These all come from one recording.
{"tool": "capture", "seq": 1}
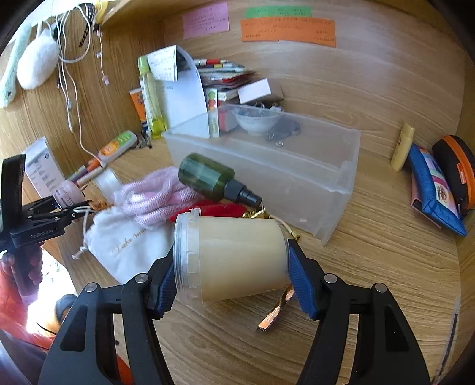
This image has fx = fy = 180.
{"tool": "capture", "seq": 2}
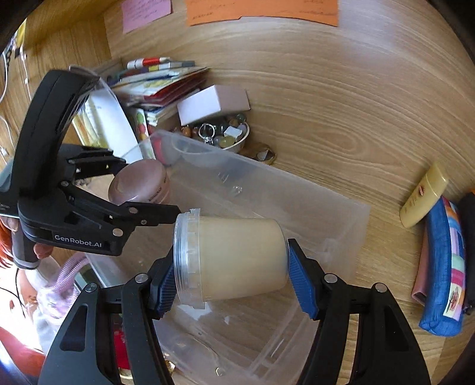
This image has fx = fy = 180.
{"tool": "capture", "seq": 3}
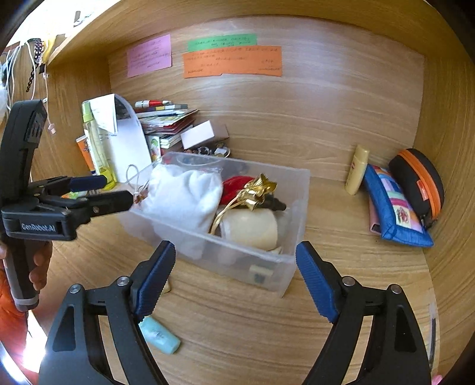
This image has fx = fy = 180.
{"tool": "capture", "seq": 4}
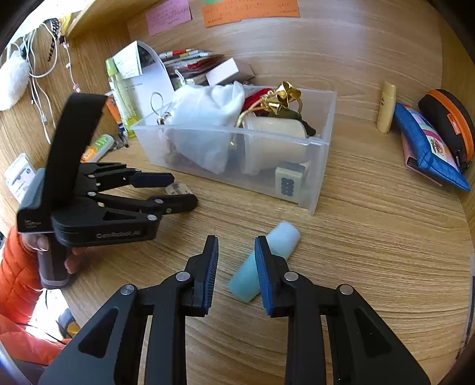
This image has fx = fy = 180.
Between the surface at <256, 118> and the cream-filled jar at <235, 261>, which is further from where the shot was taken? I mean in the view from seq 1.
surface at <256, 118>

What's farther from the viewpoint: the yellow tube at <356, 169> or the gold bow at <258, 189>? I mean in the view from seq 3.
yellow tube

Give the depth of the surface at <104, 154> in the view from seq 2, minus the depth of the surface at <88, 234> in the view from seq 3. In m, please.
-0.102

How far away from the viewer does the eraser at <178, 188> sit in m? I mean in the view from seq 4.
0.206

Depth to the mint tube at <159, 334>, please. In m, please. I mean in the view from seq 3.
0.132

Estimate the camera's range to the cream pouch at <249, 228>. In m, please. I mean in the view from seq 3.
0.190

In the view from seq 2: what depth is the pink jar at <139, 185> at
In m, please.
0.129

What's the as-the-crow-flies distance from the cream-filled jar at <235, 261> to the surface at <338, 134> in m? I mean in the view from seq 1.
0.251

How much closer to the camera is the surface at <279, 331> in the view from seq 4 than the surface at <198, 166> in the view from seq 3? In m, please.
0.225

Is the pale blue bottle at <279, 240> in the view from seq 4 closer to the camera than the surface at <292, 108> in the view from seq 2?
yes

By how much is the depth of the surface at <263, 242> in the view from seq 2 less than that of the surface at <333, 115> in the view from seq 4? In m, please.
0.042

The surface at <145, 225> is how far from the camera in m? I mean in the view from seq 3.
0.209

